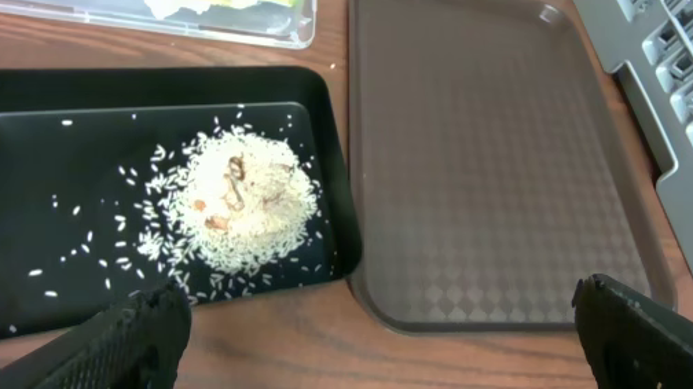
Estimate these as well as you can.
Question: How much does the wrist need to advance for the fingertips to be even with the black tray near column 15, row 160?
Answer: 0.216 meters

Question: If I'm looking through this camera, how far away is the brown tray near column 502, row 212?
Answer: 0.415 meters

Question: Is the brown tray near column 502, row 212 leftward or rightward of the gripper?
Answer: Right

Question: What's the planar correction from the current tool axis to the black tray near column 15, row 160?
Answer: 0.268 meters left; 0.083 meters down

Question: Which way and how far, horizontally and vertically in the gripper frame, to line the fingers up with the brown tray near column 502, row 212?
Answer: 0.115 meters right; 0.168 meters down

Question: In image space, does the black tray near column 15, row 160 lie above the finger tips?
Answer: Yes

